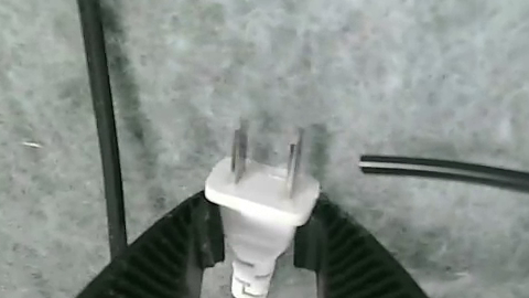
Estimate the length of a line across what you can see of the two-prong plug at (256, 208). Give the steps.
True span ≈ 2.3 cm
Edges: (206, 181), (295, 230)
Span in pixels = √((295 − 206)² + (230 − 181)²) = 102 px
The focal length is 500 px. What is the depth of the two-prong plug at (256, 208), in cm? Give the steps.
Distance = focal length × true span ÷ span in pixels = 500 × 2.3 ÷ 102 = 11.3 cm
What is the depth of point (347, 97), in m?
0.10
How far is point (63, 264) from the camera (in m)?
0.14
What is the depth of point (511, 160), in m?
0.10
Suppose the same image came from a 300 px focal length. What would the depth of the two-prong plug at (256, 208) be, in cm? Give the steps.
Distance = focal length × true span ÷ span in pixels = 300 × 2.3 ÷ 102 = 6.8 cm
